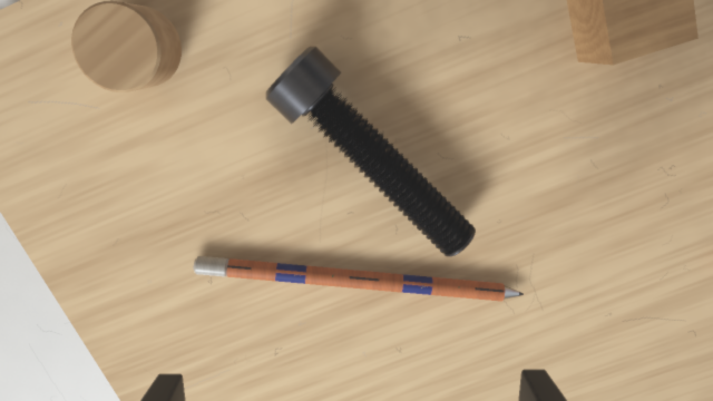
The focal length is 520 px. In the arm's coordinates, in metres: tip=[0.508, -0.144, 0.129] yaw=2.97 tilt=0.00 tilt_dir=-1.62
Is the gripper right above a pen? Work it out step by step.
Pen: at (353, 279)
Spot straight below the gripper: (351, 298)
Error right in the image ≈ 0.001 m
Error up in the image ≈ 0.011 m
Image right, in the arm's axes = (cos(yaw), sin(yaw)) = (cos(2.97), sin(2.97)) = (-0.985, 0.171)
Image up, in the arm's axes = (-sin(yaw), cos(yaw)) = (-0.171, -0.985)
Move = error right * image right + error up * image up = 0.001 * (-0.985, 0.171) + 0.011 * (-0.171, -0.985) = (-0.003, -0.011) m
Target = tip + move = (0.508, -0.144) + (-0.003, -0.011) = (0.505, -0.155) m
Distance to move = sqrt((-0.003)^2 + (-0.011)^2) = 0.011 m
Lined up (within 0.02 m)? 0.011 < 0.02, so yes
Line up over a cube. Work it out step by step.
Cube: at (628, 28)
Spot straight below the gripper: (351, 298)
Error right in the image ≈ 0.086 m
Error up in the image ≈ 0.104 m
Image right, in the arm's axes = (cos(yaw), sin(yaw)) = (cos(2.97), sin(2.97)) = (-0.985, 0.171)
Image up, in the arm's axes = (-sin(yaw), cos(yaw)) = (-0.171, -0.985)
Move = error right * image right + error up * image up = 0.086 * (-0.985, 0.171) + 0.104 * (-0.171, -0.985) = (-0.102, -0.088) m
Target = tip + move = (0.508, -0.144) + (-0.102, -0.088) = (0.406, -0.232) m
Distance to move = sqrt((-0.102)^2 + (-0.088)^2) = 0.135 m
Lined up before moving (within 0.02 m)? 0.135 >= 0.02, so no
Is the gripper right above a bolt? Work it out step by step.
Bolt: at (368, 149)
Spot straight below the gripper: (351, 298)
Error right in the image ≈ 0.006 m
Error up in the image ≈ 0.066 m
Image right, in the arm's axes = (cos(yaw), sin(yaw)) = (cos(2.97), sin(2.97)) = (-0.985, 0.171)
Image up, in the arm's axes = (-sin(yaw), cos(yaw)) = (-0.171, -0.985)
Move = error right * image right + error up * image up = 0.006 * (-0.985, 0.171) + 0.066 * (-0.171, -0.985) = (-0.017, -0.064) m
Target = tip + move = (0.508, -0.144) + (-0.017, -0.064) = (0.491, -0.208) m
Distance to move = sqrt((-0.017)^2 + (-0.064)^2) = 0.066 m
Lined up (within 0.02 m)? 0.066 >= 0.02, so no
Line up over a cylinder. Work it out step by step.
Cylinder: at (125, 46)
Spot straight below the gripper: (351, 298)
Error right in the image ≈ -0.070 m
Error up in the image ≈ 0.100 m
Image right, in the arm's axes = (cos(yaw), sin(yaw)) = (cos(2.97), sin(2.97)) = (-0.985, 0.171)
Image up, in the arm's axes = (-sin(yaw), cos(yaw)) = (-0.171, -0.985)
Move = error right * image right + error up * image up = -0.070 * (-0.985, 0.171) + 0.100 * (-0.171, -0.985) = (0.052, -0.110) m
Target = tip + move = (0.508, -0.144) + (0.052, -0.110) = (0.560, -0.254) m
Distance to move = sqrt(0.052^2 + (-0.110)^2) = 0.122 m
Lined up before moving (within 0.02 m)? 0.122 >= 0.02, so no
